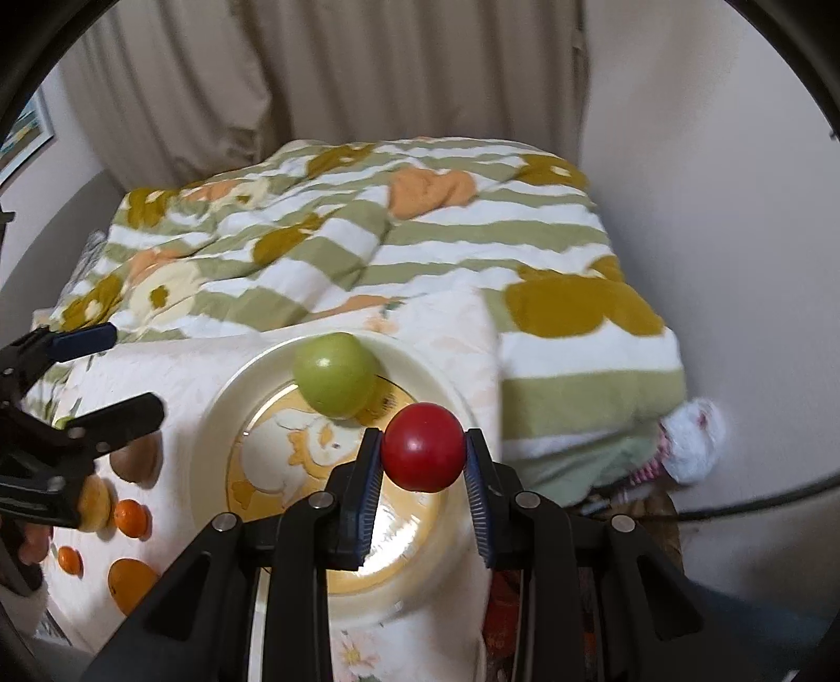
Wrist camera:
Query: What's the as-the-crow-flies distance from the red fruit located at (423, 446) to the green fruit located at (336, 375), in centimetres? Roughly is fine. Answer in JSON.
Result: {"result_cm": 10}
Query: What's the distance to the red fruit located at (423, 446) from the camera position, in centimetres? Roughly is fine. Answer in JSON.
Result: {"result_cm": 11}
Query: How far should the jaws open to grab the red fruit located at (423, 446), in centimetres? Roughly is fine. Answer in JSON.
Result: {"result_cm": 3}
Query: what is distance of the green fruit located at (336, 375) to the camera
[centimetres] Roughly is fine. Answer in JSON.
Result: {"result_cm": 19}
